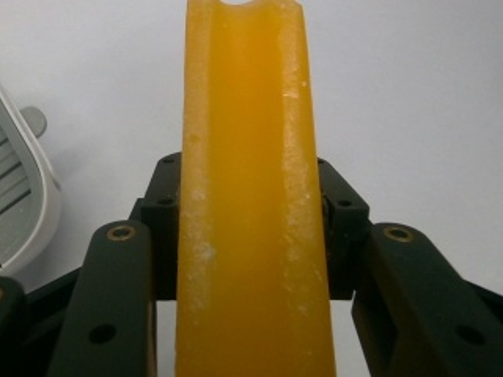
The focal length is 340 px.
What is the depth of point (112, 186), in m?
0.220
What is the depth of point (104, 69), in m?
0.245
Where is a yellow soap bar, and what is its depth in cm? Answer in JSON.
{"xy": [253, 325], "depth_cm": 6.8}
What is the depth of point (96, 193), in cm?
21.7
